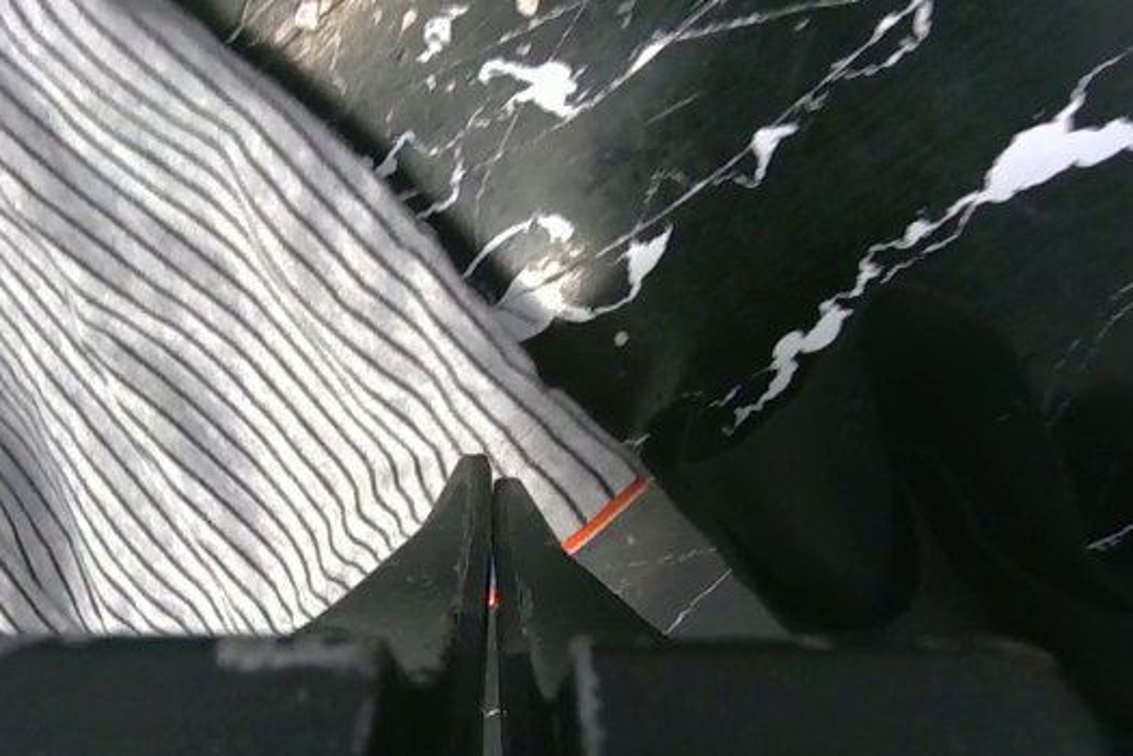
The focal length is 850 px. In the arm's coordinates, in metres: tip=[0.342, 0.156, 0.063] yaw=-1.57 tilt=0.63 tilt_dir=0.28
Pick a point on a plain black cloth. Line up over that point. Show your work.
Plain black cloth: at (946, 504)
Going straight down, the gripper lands at: (514, 450)
Gap right in the image ≈ 0.078 m
Gap up in the image ≈ -0.001 m
Image right, in the arm's axes = (cos(yaw), sin(yaw)) = (cos(-1.57), sin(-1.57)) = (0.001, -1.000)
Image up, in the arm's axes = (-sin(yaw), cos(yaw)) = (1.000, 0.001)
Move = gap right × image right + gap up × image up = 0.078 × (0.001, -1.000) + (-0.001) × (1.000, 0.001) = (-0.001, -0.078) m
Goal = tip + move = (0.342, 0.156) + (-0.001, -0.078) = (0.341, 0.078) m
Distance to move = √((-0.001)² + (-0.078)²) = 0.078 m
Already lined up (within 0.02 m)? 0.078 ≥ 0.02, so no
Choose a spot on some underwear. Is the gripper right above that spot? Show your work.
Underwear: at (126, 266)
Going straight down, the gripper lands at: (514, 450)
Gap right in the image ≈ -0.090 m
Gap up in the image ≈ 0.035 m
Image right, in the arm's axes = (cos(yaw), sin(yaw)) = (cos(-1.57), sin(-1.57)) = (0.001, -1.000)
Image up, in the arm's axes = (-sin(yaw), cos(yaw)) = (1.000, 0.001)
Move = gap right × image right + gap up × image up = -0.090 × (0.001, -1.000) + 0.035 × (1.000, 0.001) = (0.035, 0.090) m
Goal = tip + move = (0.342, 0.156) + (0.035, 0.090) = (0.377, 0.246) m
Distance to move = √(0.035² + 0.090²) = 0.097 m
Lined up (within 0.02 m)? 0.097 ≥ 0.02, so no
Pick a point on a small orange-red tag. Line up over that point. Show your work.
Small orange-red tag: at (605, 513)
Going straight down, the gripper lands at: (514, 450)
Gap right in the image ≈ 0.018 m
Gap up in the image ≈ -0.011 m
Image right, in the arm's axes = (cos(yaw), sin(yaw)) = (cos(-1.57), sin(-1.57)) = (0.001, -1.000)
Image up, in the arm's axes = (-sin(yaw), cos(yaw)) = (1.000, 0.001)
Move = gap right × image right + gap up × image up = 0.018 × (0.001, -1.000) + (-0.011) × (1.000, 0.001) = (-0.011, -0.018) m
Goal = tip + move = (0.342, 0.156) + (-0.011, -0.018) = (0.331, 0.138) m
Distance to move = √((-0.011)² + (-0.018)²) = 0.021 m
Already lined up (within 0.02 m)? 0.021 ≥ 0.02, so no
